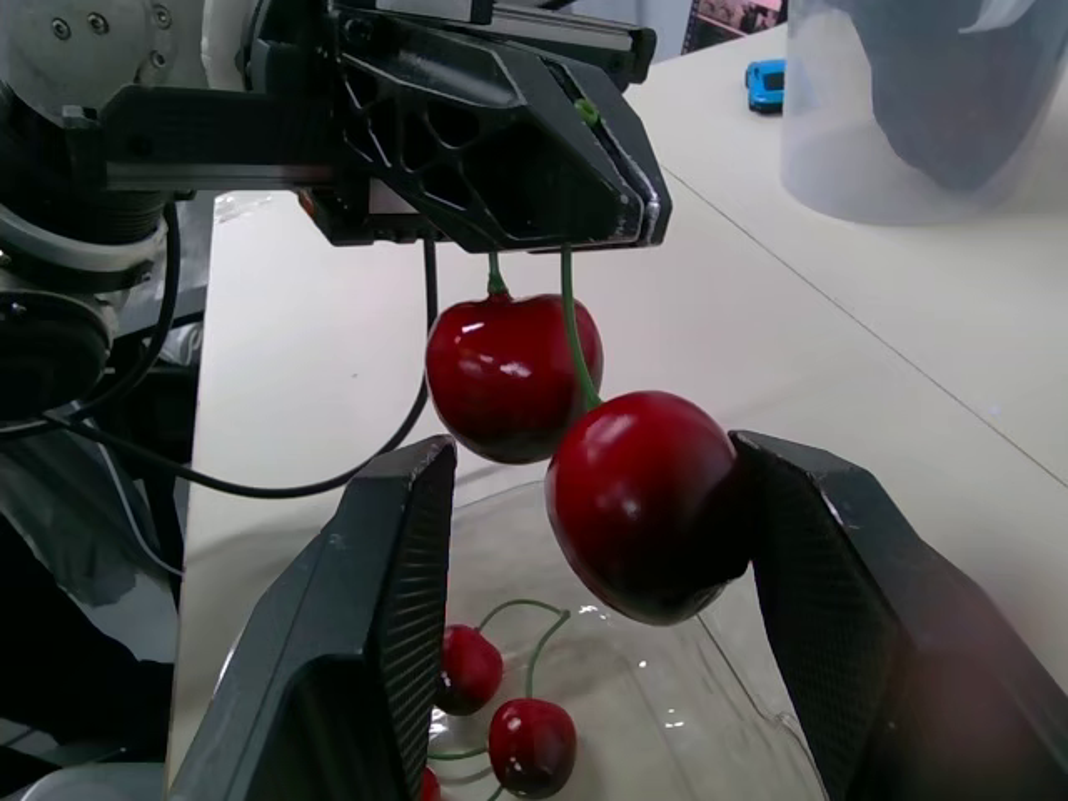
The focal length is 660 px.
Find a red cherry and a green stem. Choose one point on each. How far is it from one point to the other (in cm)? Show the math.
Red cherry: at (503, 384), depth ≈ 10.1 cm
Green stem: at (591, 399), depth ≈ 10.0 cm
Gap in the image plane ≈ 1.4 cm
Depth gap = 10.1 − 10.0 = 0.1 cm
Distance = √(gap in the image plane² + depth gap²) = √(1.4² + 0.1²) = 1.4 cm
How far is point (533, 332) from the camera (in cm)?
10.2
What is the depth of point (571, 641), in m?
0.263
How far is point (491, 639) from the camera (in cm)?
26.8
